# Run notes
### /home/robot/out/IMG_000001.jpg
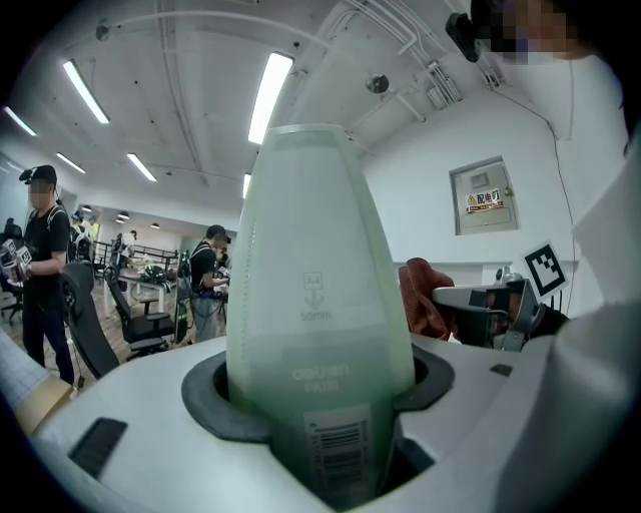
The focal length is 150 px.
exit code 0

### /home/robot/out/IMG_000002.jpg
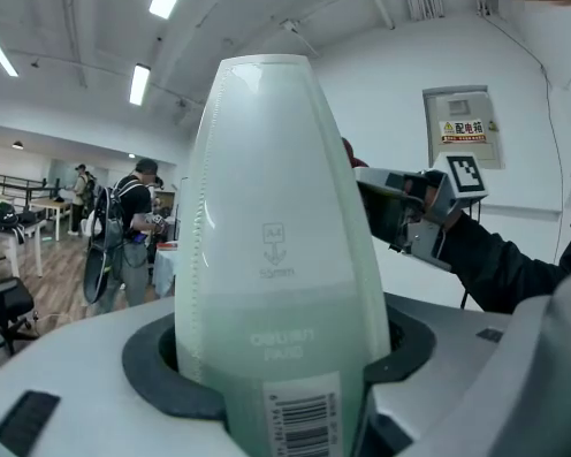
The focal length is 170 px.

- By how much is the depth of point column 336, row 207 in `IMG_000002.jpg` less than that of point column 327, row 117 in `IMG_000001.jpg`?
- 1.61 m.
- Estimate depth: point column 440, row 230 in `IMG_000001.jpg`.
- 1.06 m.
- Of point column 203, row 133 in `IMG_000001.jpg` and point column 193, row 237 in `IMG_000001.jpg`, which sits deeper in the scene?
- Point column 193, row 237 in `IMG_000001.jpg`.
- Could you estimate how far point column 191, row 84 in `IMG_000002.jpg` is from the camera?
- 2.19 m.
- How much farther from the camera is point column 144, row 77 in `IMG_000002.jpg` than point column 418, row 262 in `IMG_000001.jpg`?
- 1.17 m.
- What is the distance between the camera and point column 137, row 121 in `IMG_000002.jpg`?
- 2.68 m.
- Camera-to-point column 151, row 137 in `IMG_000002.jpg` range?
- 3.04 m.
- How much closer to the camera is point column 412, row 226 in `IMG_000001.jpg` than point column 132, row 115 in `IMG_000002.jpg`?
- 1.26 m.
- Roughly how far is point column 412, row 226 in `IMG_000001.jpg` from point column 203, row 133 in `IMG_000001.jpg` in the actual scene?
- 3.76 m.
